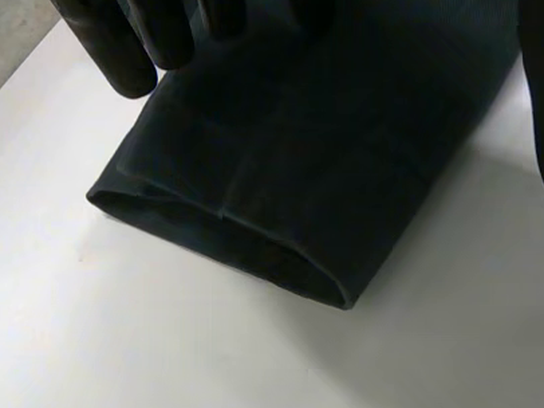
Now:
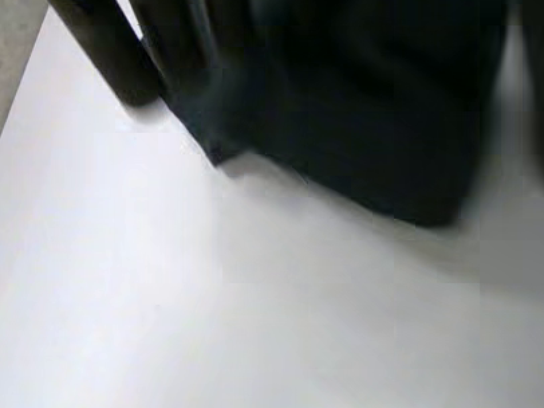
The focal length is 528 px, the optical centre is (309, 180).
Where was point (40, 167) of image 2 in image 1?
[23, 120]
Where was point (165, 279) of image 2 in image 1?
[99, 236]
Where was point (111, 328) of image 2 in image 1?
[28, 278]
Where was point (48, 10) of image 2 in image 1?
out of view
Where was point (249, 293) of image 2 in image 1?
[179, 260]
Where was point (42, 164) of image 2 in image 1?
[26, 117]
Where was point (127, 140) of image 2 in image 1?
[114, 103]
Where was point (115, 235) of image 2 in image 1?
[68, 189]
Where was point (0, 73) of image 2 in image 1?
[21, 31]
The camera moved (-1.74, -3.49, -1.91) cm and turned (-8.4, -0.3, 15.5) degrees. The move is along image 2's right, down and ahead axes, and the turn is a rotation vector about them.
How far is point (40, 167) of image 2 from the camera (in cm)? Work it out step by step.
In image 1: (23, 120)
Lens distortion: small
Corrected for the turn = (23, 120) rotated by (8.4, 0.3, -15.5) degrees = (6, 122)
Parallax in y = 122 − 167 = -45 px
Pixels from centre = 122 − 180 = -58 px
Depth = (focal length × move down − pixels from centre × move ahead) ÷ parallax = (528 × (-3.49) − (-58) × (-1.91)) ÷ (-45) = (-1842.72 − 110.78) ÷ (-45) = -1953.5 ÷ (-45) = 43.4 cm
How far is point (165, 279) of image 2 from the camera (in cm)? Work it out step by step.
In image 1: (99, 236)
Lens distortion: small
Corrected for the turn = (99, 236) rotated by (8.4, 0.3, -15.5) degrees = (117, 212)
Parallax in y = 212 − 279 = -67 px
Pixels from centre = 212 − 180 = 32 px
Depth = (focal length × move down − pixels from centre × move ahead) ÷ parallax = (528 × (-3.49) − 32 × (-1.91)) ÷ (-67) = (-1842.72 − (-61.12)) ÷ (-67) = -1781.6 ÷ (-67) = 26.6 cm
